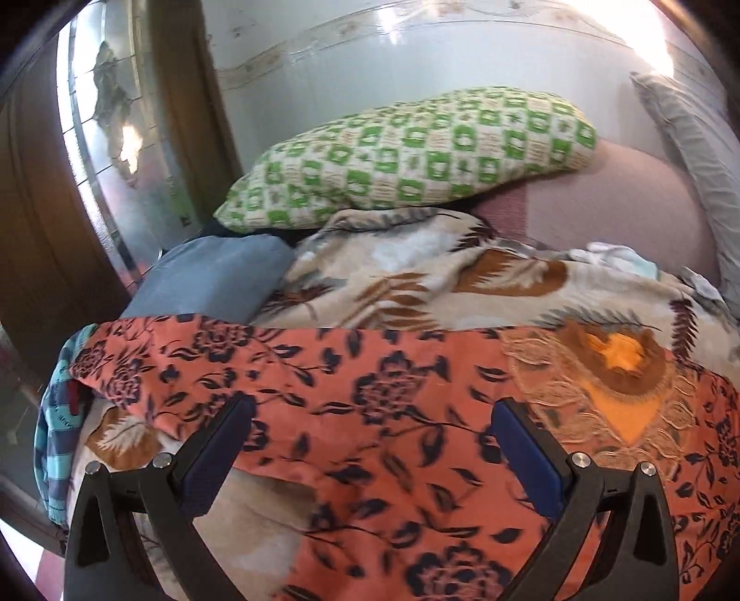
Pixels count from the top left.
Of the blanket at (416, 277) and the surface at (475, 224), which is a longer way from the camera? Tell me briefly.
Probably the surface at (475, 224).
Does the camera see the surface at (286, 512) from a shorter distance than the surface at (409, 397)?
Yes.
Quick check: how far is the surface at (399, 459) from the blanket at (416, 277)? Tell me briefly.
Approximately 9.0 in.
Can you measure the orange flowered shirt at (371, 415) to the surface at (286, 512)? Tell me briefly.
Best guess: 4.1 in.
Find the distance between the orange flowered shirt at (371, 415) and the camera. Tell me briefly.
Somewhere near 8.8 in.
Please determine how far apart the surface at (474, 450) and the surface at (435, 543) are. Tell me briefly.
approx 3.0 in
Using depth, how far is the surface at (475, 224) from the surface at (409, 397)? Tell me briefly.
I'd say 12.8 in.
